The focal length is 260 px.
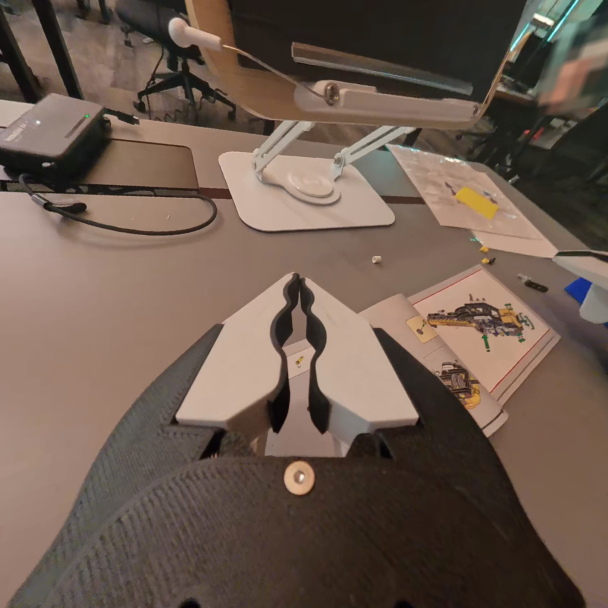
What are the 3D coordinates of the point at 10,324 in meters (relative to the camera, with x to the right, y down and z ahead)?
(-0.195, 0.014, 0.169)

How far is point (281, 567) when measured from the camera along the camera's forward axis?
0.04 meters

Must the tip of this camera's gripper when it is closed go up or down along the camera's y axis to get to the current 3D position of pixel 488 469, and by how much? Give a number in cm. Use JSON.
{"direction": "down", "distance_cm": 5.0}

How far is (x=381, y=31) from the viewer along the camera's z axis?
17.4cm

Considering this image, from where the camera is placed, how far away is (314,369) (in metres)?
0.08

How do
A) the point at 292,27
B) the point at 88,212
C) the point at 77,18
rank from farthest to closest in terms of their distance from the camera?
the point at 77,18 → the point at 88,212 → the point at 292,27

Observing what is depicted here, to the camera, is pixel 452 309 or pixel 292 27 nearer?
pixel 292 27

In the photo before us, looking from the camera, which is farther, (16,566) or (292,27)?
(292,27)

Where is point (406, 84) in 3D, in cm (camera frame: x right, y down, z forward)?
(8.3, -17.8, 20.7)

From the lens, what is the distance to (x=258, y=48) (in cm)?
14.1

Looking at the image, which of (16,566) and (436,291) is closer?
(16,566)

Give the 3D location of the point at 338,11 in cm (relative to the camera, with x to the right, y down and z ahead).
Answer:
(2.1, -17.7, 15.4)

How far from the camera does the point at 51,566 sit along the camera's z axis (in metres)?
0.04

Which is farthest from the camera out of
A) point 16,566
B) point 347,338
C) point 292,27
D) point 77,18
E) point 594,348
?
point 77,18

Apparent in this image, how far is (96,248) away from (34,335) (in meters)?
0.09

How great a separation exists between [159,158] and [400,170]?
0.40 meters

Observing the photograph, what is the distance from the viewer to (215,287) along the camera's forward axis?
0.23m

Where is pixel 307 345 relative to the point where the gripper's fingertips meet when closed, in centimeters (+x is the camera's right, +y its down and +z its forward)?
(0.3, 4.9, 6.1)

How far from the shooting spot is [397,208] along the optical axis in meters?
0.40

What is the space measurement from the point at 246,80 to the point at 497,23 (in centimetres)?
25.3

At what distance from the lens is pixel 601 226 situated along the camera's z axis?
103.52 inches

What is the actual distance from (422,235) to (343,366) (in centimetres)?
35.0

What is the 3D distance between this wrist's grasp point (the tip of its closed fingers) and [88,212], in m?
0.23

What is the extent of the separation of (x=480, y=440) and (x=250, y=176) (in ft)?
1.18

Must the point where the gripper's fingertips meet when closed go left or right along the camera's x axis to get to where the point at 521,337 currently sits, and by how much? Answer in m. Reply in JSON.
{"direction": "right", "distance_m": 0.245}

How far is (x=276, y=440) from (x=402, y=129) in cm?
34.7

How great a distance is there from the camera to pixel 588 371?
0.29 m
